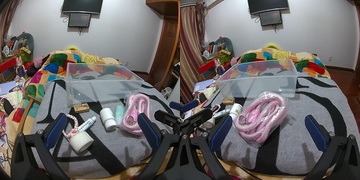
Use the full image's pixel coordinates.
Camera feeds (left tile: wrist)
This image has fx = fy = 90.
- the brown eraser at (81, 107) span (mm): 40
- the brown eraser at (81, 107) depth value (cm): 21
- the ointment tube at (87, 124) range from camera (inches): 7
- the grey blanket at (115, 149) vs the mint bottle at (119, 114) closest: grey blanket
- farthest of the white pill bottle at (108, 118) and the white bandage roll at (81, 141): white pill bottle
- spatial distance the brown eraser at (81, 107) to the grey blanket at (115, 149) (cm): 13
